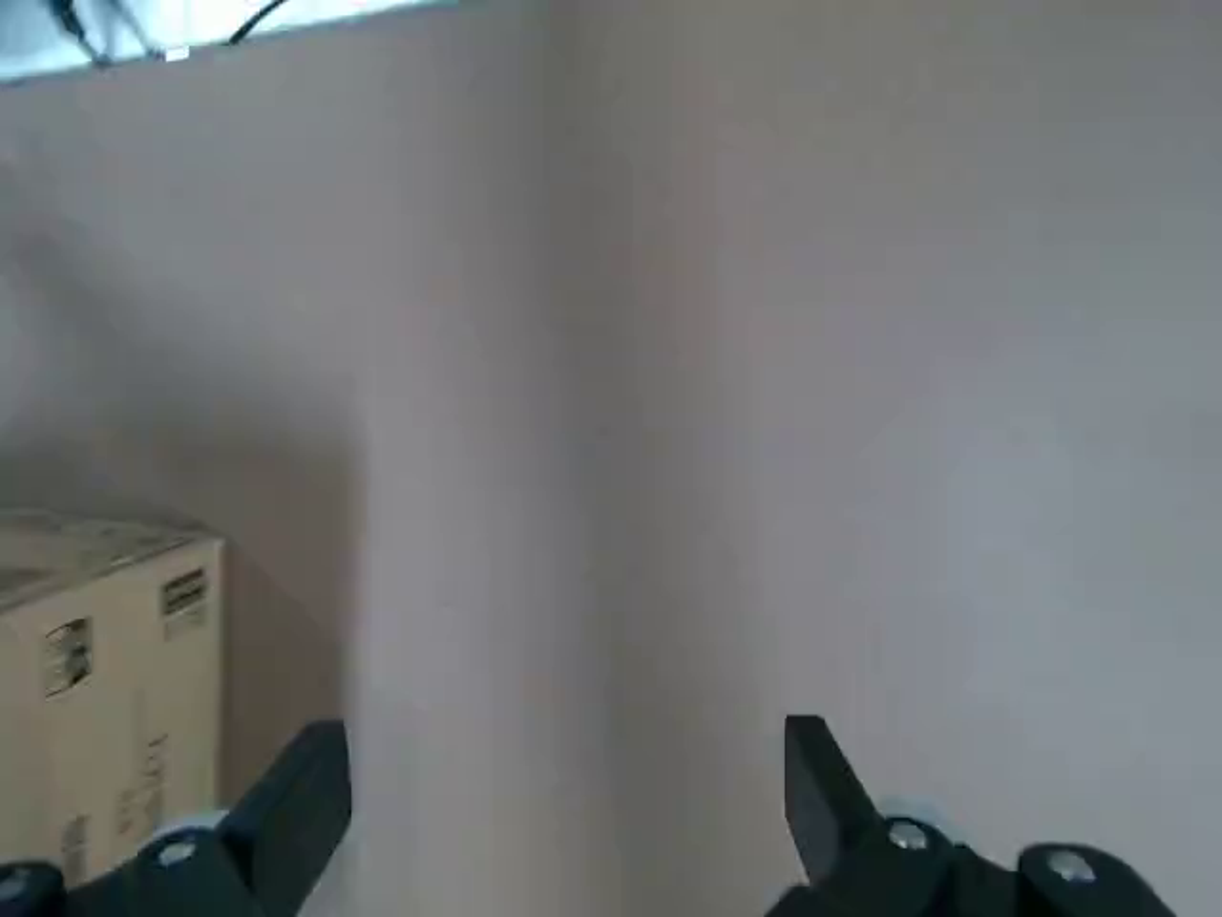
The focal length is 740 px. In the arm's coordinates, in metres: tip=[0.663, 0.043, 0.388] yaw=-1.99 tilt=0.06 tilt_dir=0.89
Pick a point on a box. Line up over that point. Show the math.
Box: at (107, 602)
Where the gripper would land: (632, 484)
Error right in the image ≈ -0.317 m
Error up in the image ≈ -0.059 m
Image right, in the arm's axes = (cos(yaw), sin(yaw)) = (cos(-1.99), sin(-1.99)) = (-0.407, -0.913)
Image up, in the arm's axes = (-sin(yaw), cos(yaw)) = (0.913, -0.407)
Move = error right · image right + error up · image up = -0.317 · (-0.407, -0.913) + (-0.059) · (0.913, -0.407) = (0.075, 0.313) m
New position = tip + move = (0.663, 0.043) + (0.075, 0.313) = (0.738, 0.356) m
Length of the move = √(0.075² + 0.313²) = 0.322 m
Lined up before the move (within 0.02 m)? 0.322 ≥ 0.02, so no
